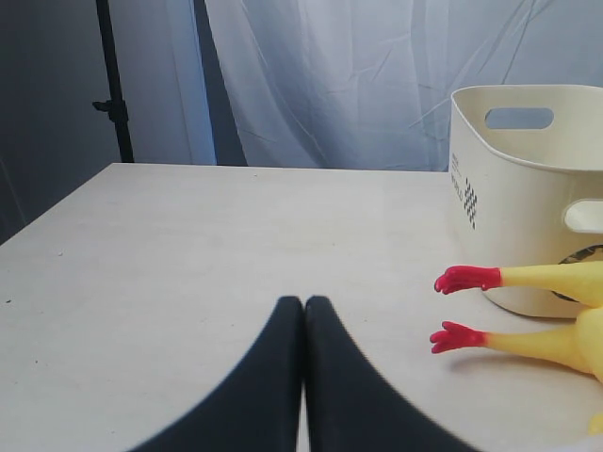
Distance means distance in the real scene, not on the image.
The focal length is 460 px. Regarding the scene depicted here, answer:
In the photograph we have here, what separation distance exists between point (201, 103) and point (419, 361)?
838mm

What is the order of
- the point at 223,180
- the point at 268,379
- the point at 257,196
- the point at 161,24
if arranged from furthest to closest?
the point at 161,24
the point at 223,180
the point at 257,196
the point at 268,379

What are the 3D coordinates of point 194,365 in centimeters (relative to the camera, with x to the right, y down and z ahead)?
(-8.3, 12.7, 36.7)

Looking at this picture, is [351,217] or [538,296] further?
[351,217]

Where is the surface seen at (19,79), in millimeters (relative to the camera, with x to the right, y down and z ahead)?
(-679, -304, 1135)

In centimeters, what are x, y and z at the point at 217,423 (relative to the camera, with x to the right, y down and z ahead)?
(-1.1, 3.0, 6.5)

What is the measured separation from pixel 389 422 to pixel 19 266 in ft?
1.751

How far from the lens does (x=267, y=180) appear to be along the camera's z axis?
26.44 inches

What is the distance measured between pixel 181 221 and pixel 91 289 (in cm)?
14.2

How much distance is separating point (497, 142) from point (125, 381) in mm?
466

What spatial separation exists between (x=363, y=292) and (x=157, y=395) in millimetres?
198

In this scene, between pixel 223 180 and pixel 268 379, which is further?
pixel 223 180

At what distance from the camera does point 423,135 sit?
80.9cm

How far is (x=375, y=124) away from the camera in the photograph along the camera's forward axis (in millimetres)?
831

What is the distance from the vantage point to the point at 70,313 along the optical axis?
16.87 inches

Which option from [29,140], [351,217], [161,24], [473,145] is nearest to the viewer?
[473,145]

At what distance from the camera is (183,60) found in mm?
1022

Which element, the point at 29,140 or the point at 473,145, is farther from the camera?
the point at 29,140

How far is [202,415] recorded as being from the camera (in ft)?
0.221

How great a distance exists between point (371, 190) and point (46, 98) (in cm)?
91.4

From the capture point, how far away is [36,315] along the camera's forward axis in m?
0.428

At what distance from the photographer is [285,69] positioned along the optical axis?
2.815 feet

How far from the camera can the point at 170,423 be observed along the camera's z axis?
1.059 feet
